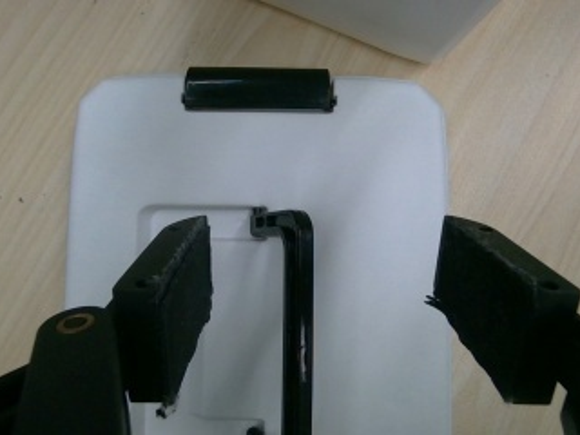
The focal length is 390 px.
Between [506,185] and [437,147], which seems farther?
[506,185]

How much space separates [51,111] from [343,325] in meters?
0.19

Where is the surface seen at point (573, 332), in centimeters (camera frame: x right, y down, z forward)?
(5.1, 2.1, 6.9)

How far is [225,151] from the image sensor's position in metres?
0.18

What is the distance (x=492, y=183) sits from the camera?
0.21m

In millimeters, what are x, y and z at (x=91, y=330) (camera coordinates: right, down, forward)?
(-33, 19, 66)

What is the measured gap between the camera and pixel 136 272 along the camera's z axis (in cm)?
7.7

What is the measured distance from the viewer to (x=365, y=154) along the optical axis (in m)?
0.18

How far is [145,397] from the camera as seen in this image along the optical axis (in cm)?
7.4

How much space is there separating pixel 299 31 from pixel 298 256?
13.7 cm

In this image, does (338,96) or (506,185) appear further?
(506,185)

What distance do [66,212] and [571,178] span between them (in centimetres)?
26.9

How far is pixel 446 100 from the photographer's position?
0.21 m

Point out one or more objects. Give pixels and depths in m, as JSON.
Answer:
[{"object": "black clip", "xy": [258, 87], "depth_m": 0.181}]

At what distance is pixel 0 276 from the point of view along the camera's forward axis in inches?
8.12

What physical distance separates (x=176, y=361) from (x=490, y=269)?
0.219 ft

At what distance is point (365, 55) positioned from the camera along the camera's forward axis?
8.30 inches

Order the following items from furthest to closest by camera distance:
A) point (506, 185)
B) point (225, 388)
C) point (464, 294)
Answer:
point (506, 185), point (225, 388), point (464, 294)
